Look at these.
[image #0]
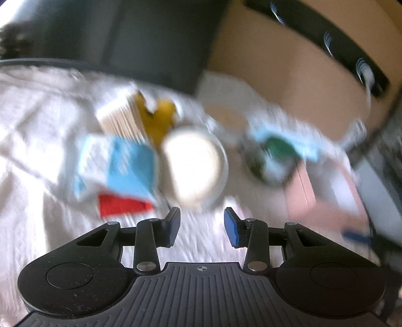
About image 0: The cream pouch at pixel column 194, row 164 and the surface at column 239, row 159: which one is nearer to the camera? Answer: The cream pouch at pixel column 194, row 164 is closest.
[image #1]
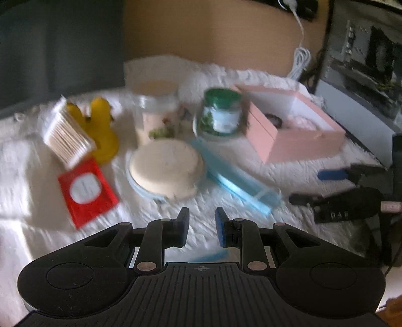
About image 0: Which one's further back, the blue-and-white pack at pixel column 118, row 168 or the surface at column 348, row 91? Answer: The surface at column 348, row 91 is the farther one.
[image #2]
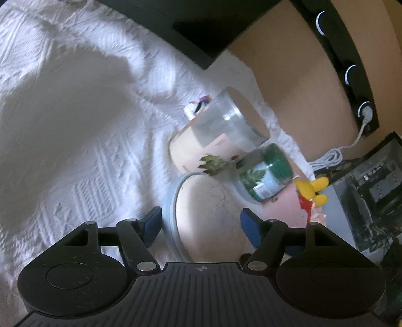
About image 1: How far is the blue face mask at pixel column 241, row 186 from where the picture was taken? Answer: About 23.9 cm.
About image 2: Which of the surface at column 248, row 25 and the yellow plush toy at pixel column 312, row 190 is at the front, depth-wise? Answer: the surface at column 248, row 25
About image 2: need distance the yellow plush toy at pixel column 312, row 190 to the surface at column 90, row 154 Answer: approx 42.8 cm
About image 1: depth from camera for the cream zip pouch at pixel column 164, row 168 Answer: Estimated at 21.7 cm.
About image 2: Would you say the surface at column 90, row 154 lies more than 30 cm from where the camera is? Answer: No.
